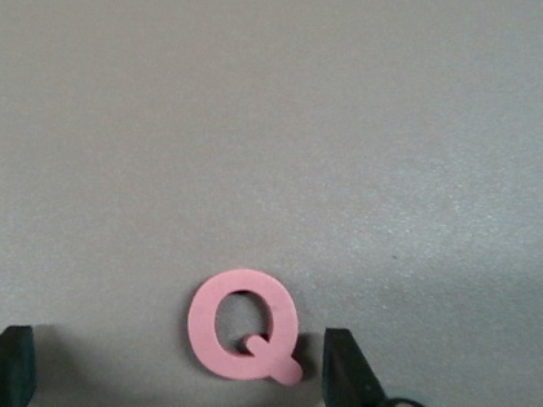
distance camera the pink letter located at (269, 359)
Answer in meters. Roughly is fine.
0.15 meters
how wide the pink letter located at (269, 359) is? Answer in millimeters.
33 millimeters
